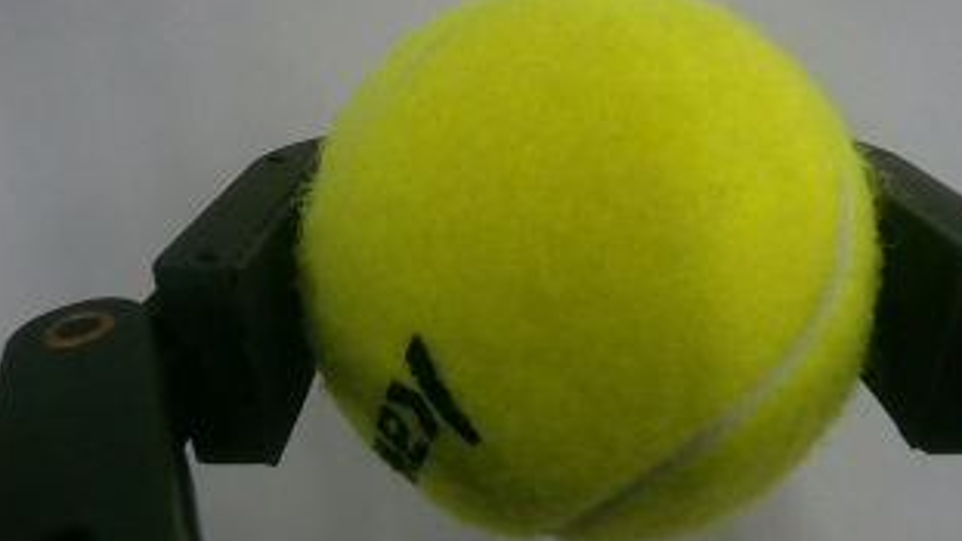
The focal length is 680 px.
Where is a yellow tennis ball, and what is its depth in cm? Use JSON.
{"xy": [589, 245], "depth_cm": 6.4}
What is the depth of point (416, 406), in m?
0.07
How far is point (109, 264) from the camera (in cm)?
15.0
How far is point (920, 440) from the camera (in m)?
0.08
